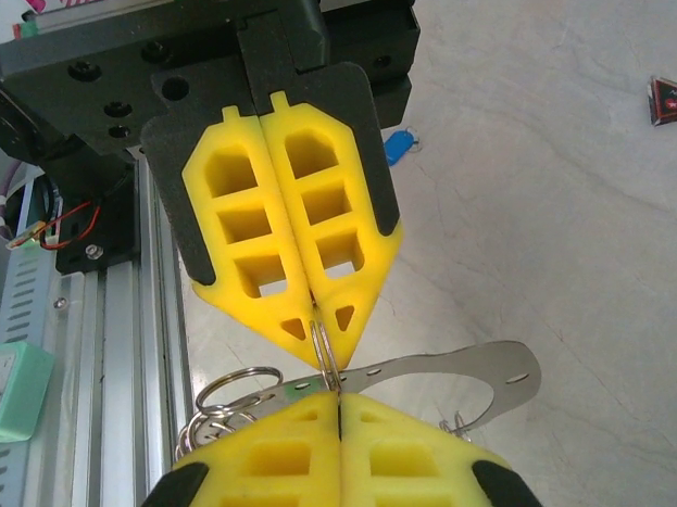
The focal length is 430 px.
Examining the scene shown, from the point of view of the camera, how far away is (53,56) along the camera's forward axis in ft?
0.299

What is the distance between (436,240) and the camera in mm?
348

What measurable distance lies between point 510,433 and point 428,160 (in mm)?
243

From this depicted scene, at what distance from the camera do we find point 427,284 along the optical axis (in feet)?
1.067

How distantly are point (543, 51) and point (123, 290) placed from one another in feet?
1.648

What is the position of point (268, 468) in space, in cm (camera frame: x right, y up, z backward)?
(-1.2, -3.6, -7.2)

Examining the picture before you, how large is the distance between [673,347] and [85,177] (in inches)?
18.43

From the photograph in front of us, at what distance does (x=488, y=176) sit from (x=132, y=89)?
1.102ft

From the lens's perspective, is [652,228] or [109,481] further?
[652,228]

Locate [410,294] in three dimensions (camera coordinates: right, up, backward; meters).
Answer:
(0.054, -0.031, -0.322)

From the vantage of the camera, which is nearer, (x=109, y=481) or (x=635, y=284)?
(x=109, y=481)

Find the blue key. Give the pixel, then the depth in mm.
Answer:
(401, 144), 406 mm

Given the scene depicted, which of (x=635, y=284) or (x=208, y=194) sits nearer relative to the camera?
(x=208, y=194)

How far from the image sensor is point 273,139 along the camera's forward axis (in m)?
0.095

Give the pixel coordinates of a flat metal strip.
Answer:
[468, 369]

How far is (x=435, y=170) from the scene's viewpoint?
0.392 meters

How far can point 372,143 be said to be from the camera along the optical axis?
3.88 inches

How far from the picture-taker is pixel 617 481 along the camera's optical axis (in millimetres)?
242

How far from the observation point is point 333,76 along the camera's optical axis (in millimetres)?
95
